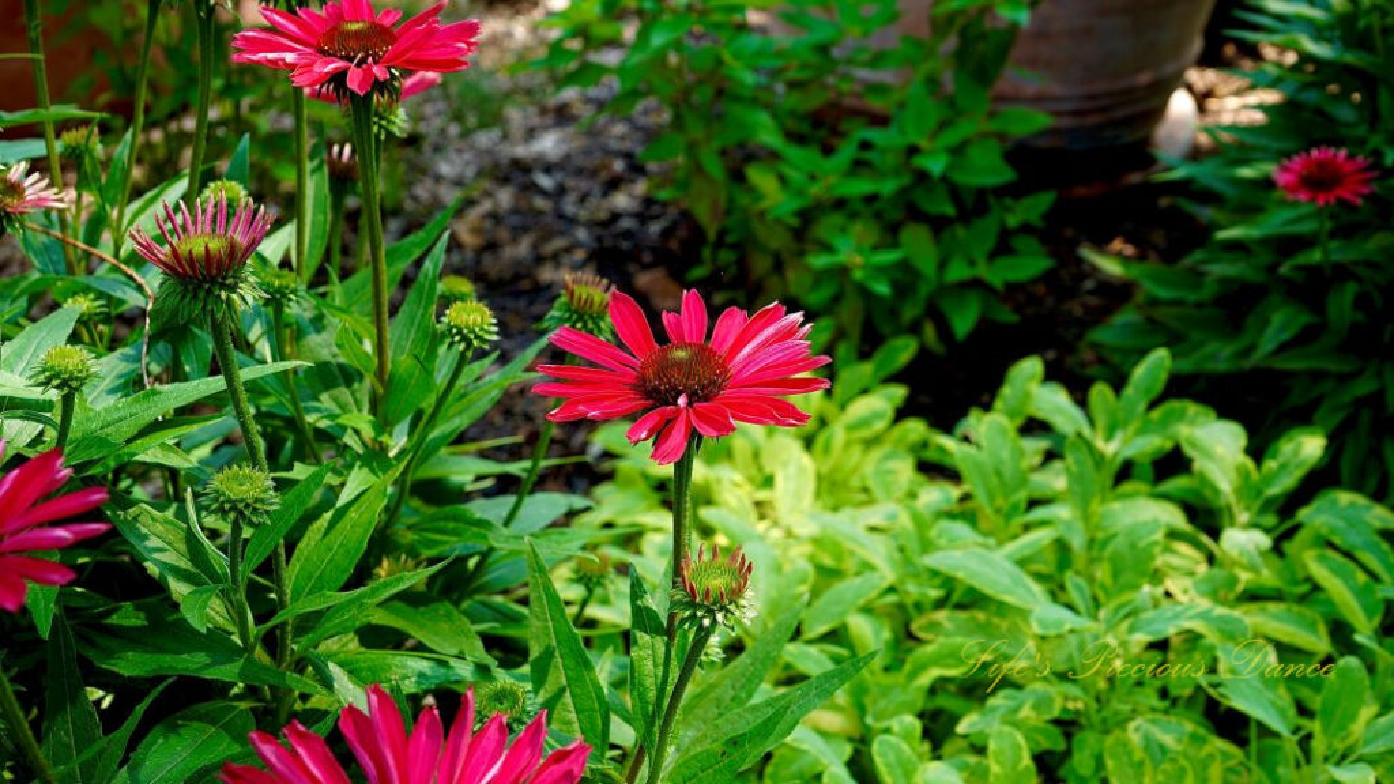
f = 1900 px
Of the red coneflower bloom seen at 686,373 and the pink coneflower seen at 414,750, the one farther from the camera is the red coneflower bloom.
The green leaf seen at 147,411 is at a depth of 59.7 cm.
A straight line from the red coneflower bloom seen at 686,373 to the green leaf seen at 147,411 would be 17.0 cm long.
The camera depth at the hairy stem seen at 373,236 is 64.8 cm.
From the lens, the green flower stem seen at 251,452 is about 61.1 cm away.
Relative to the camera, pixel 651,387 sits at a depth of 59.1 cm.
